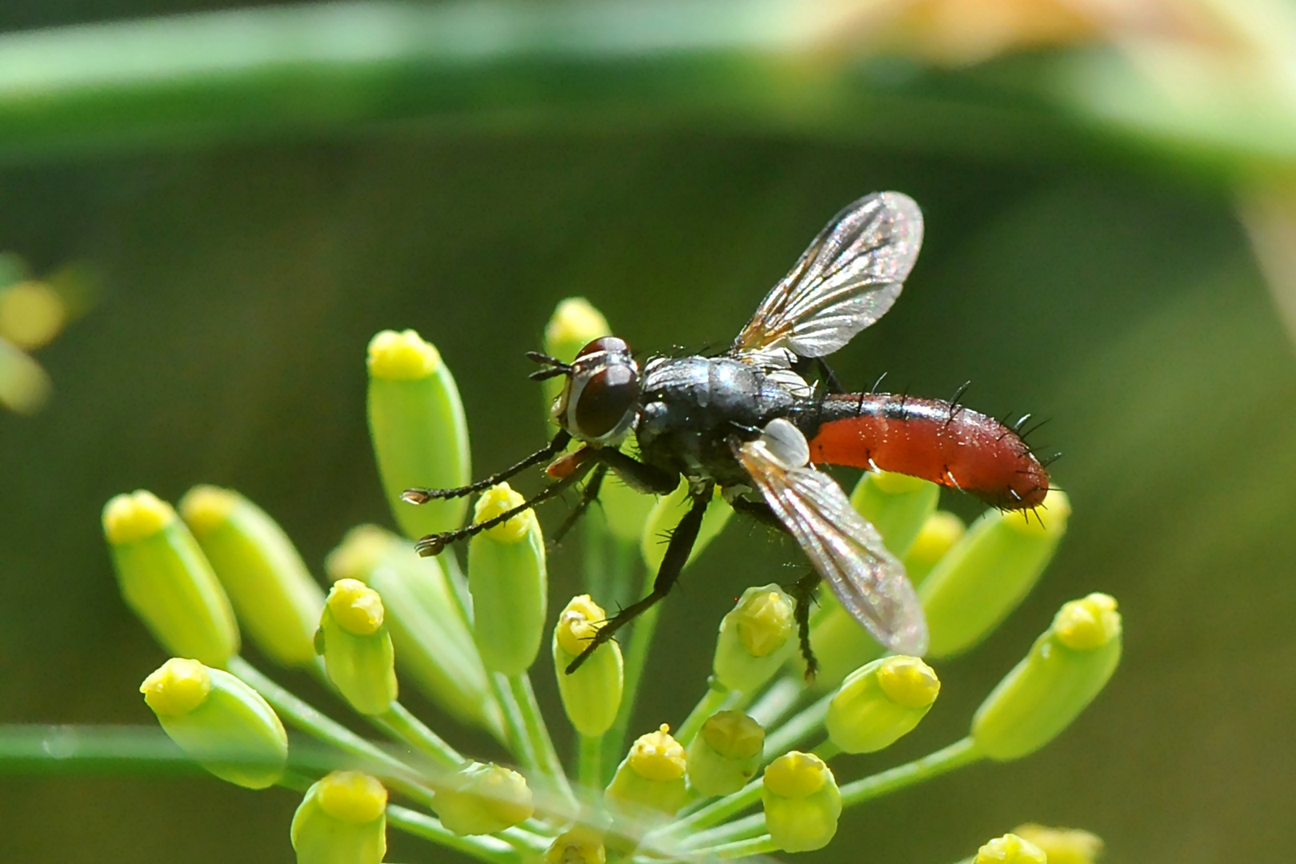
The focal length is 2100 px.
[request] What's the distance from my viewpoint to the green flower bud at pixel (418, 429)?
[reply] approx. 41 mm
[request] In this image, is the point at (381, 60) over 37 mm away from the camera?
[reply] yes
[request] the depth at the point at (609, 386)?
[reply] approx. 42 mm
